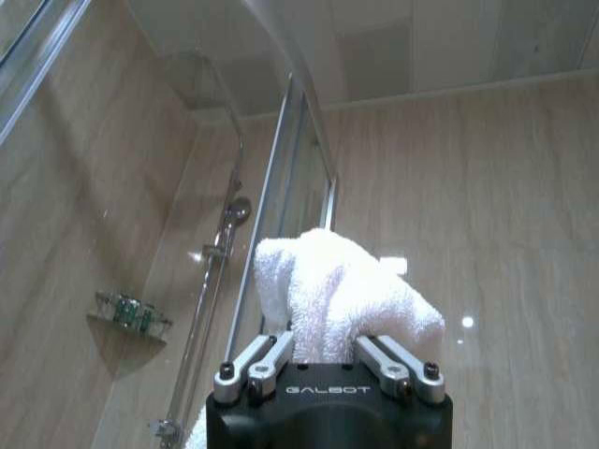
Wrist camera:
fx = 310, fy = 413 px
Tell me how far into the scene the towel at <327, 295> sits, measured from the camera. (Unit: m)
0.196 m
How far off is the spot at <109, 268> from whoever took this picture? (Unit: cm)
118.6 cm
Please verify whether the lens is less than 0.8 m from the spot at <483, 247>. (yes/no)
No
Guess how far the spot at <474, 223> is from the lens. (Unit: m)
1.001 m
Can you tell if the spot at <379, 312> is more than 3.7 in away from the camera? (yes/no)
Yes
